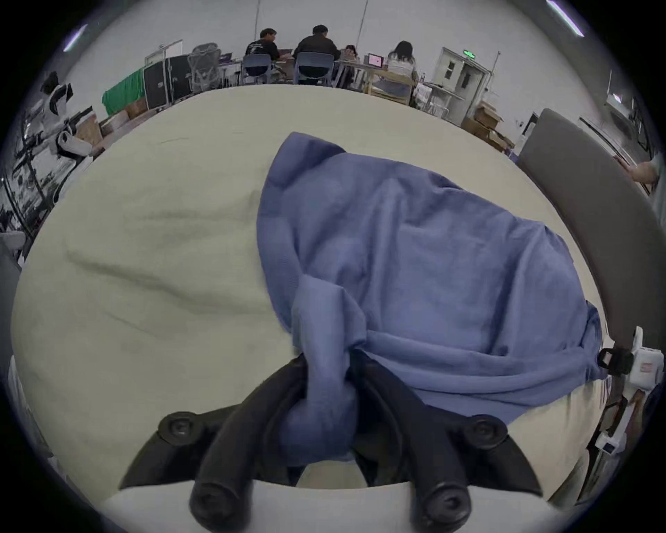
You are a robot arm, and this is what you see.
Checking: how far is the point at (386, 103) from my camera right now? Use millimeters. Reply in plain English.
From the look of it, the point at (386, 103) is 677 millimeters from the camera.

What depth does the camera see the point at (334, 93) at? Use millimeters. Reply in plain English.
From the look of it, the point at (334, 93) is 640 millimeters from the camera.

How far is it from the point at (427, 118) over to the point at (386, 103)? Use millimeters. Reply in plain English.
The straight-line distance between the point at (427, 118) and the point at (386, 103) is 199 millimeters.

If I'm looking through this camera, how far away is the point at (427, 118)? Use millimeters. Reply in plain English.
The point at (427, 118) appears at a camera distance of 661 millimeters.

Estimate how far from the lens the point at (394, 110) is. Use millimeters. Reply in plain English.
The estimated depth of the point at (394, 110) from the camera is 598 millimeters.

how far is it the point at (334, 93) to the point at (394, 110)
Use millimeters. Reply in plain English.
The distance from the point at (334, 93) to the point at (394, 110) is 274 millimeters.

